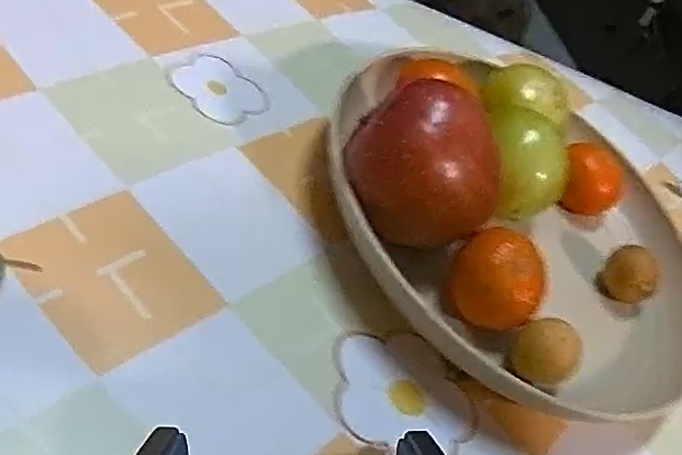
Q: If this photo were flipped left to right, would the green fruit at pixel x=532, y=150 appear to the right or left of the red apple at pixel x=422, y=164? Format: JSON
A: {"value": "left"}
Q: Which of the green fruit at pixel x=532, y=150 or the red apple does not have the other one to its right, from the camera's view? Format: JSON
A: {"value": "the green fruit"}
